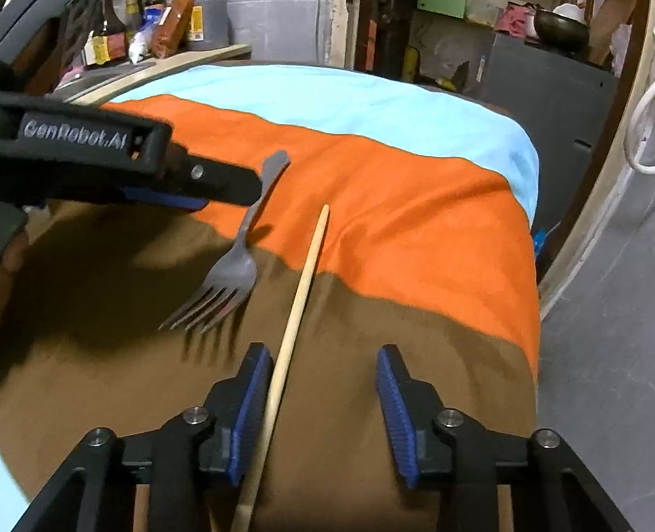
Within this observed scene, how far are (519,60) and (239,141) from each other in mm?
959

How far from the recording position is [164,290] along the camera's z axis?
14.5cm

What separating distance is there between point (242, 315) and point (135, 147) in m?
0.081

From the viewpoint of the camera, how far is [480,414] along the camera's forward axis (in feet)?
0.371

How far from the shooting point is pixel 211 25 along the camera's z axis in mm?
613

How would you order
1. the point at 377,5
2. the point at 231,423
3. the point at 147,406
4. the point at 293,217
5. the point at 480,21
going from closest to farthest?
1. the point at 231,423
2. the point at 147,406
3. the point at 293,217
4. the point at 377,5
5. the point at 480,21

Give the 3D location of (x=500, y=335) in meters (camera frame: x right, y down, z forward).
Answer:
(0.084, 0.034, 0.145)

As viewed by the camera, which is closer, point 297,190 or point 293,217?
point 293,217

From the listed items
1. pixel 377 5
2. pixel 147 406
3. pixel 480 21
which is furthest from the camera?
pixel 480 21

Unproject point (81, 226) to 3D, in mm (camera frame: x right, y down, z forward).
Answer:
(-159, -26, 174)

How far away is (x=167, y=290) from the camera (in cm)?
14.5

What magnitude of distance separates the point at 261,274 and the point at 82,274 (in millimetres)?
101

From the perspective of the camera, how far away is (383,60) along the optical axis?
1.232 m

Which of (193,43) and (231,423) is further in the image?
(193,43)

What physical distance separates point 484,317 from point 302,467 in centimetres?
11.0

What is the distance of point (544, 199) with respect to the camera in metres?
0.994

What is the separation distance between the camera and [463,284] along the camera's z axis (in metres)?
0.167

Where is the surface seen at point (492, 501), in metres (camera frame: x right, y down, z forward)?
(0.034, 0.047, 0.049)

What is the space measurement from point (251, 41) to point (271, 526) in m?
0.909

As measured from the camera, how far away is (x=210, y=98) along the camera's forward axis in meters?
0.326

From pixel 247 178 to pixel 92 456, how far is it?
0.434 feet

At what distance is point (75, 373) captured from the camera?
10.7 centimetres

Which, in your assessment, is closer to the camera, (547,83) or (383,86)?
(383,86)
